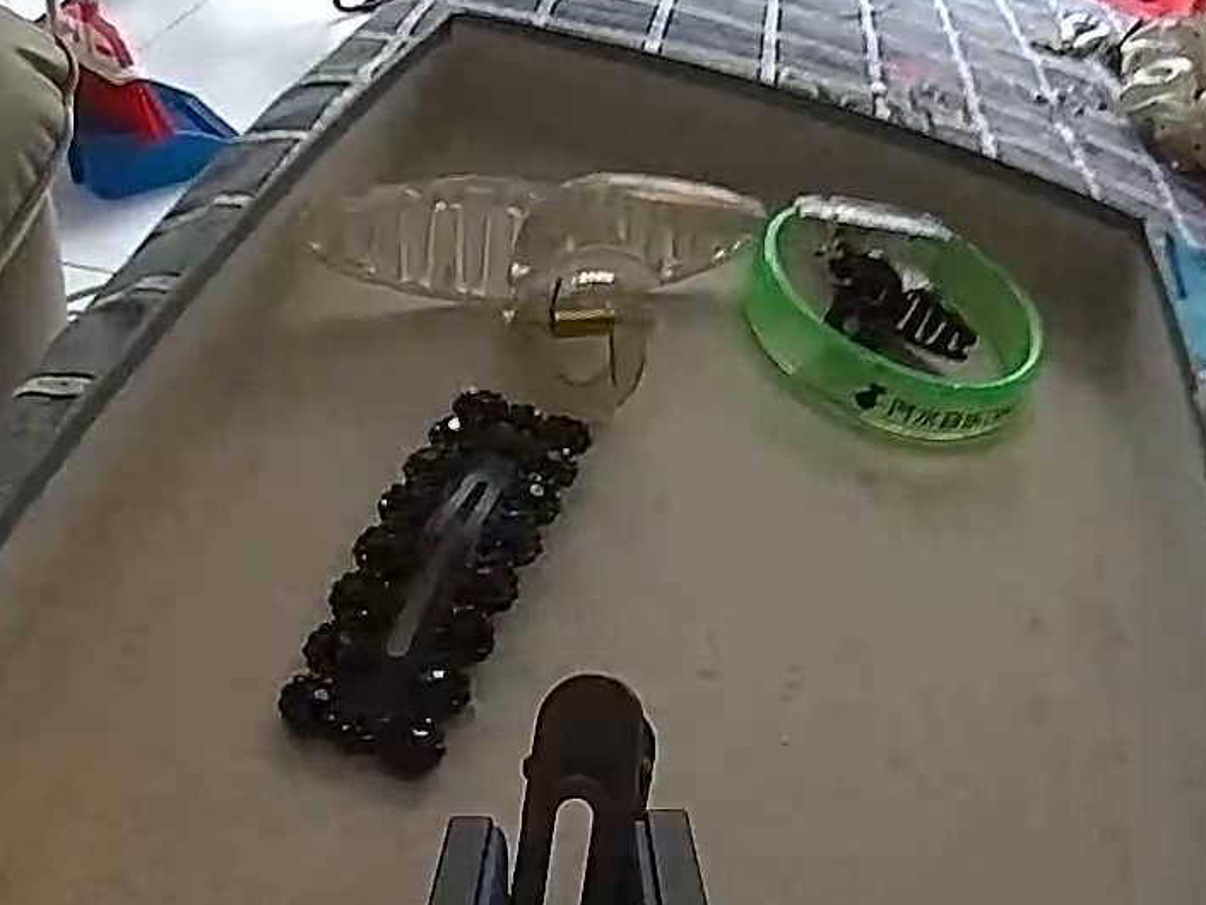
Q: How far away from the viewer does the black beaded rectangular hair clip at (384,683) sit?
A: 165 mm
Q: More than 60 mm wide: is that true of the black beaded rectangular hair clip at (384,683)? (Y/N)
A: N
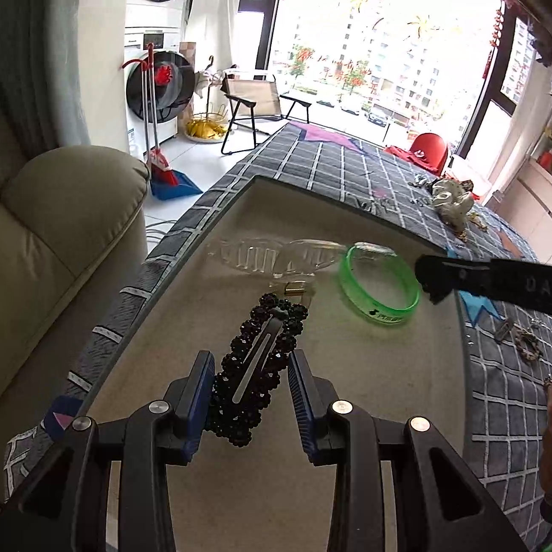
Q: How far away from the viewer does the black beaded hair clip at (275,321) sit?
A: 135 mm
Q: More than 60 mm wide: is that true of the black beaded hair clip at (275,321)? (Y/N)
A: N
